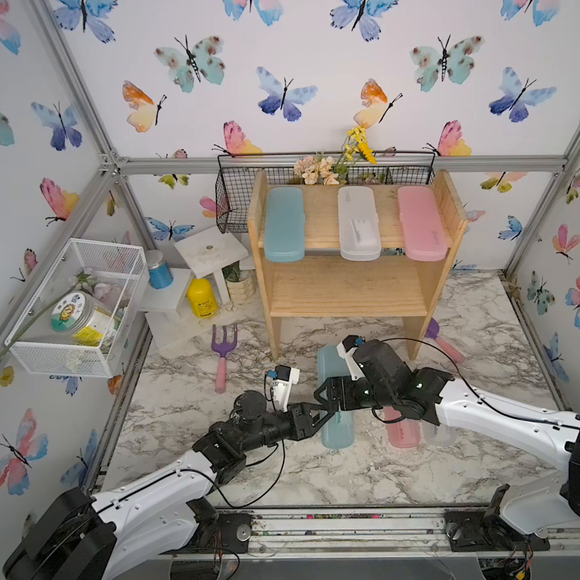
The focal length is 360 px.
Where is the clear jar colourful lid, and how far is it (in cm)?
(74, 311), 64.2 cm
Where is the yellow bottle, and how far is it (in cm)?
(203, 300), 103.7 cm
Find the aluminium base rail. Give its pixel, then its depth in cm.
(405, 532), 76.3 cm
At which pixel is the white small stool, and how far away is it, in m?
(209, 251), 0.970 m
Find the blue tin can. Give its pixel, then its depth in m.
(160, 274), 0.956 m
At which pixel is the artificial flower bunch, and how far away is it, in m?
(319, 169), 0.825 m
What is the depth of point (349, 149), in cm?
85.1
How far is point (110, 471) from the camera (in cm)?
83.8
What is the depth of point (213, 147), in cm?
95.5
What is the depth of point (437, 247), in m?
0.661
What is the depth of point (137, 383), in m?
0.984
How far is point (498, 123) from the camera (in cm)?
89.8
